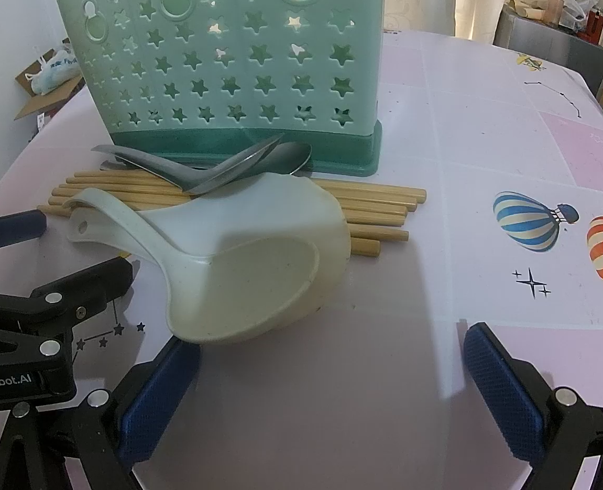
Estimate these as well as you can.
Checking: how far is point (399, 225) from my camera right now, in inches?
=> Point (399, 225) sits about 5.6 inches away.
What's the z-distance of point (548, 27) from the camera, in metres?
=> About 0.711 metres from the camera.
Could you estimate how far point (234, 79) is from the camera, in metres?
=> 0.138 metres.
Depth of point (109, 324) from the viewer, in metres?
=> Approximately 0.123 metres.
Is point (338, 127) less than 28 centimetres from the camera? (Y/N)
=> Y
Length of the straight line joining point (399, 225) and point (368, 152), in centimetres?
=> Just about 4.4 centimetres.
